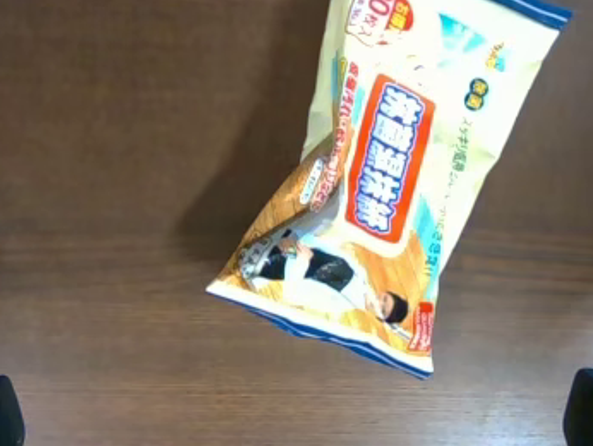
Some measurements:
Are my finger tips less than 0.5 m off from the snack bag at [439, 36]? Yes.
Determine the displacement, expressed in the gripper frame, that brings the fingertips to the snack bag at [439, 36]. Right by 0.076 m, up by 0.022 m, forward by 0.242 m.
